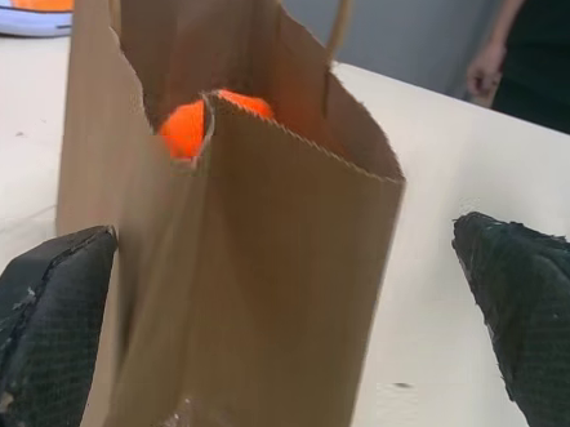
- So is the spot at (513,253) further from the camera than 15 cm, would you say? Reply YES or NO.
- NO.
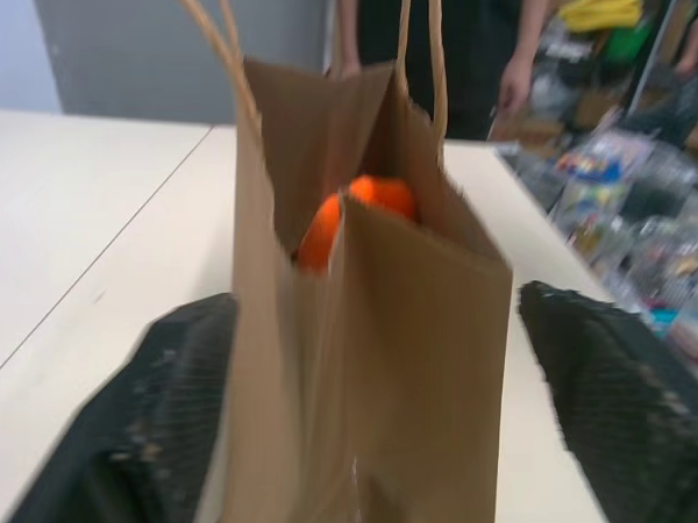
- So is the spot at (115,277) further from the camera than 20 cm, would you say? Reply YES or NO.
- YES.
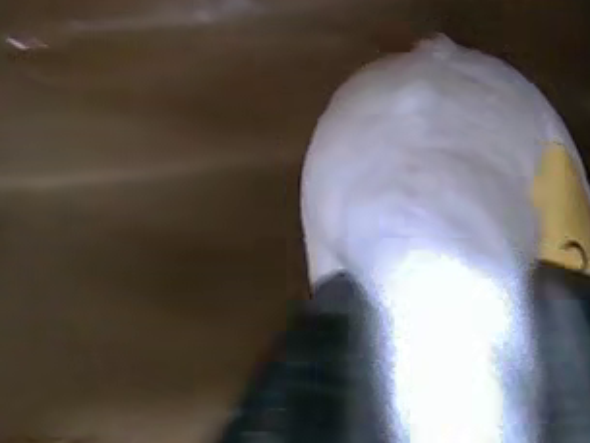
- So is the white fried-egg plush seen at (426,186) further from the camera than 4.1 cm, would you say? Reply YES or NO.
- YES.
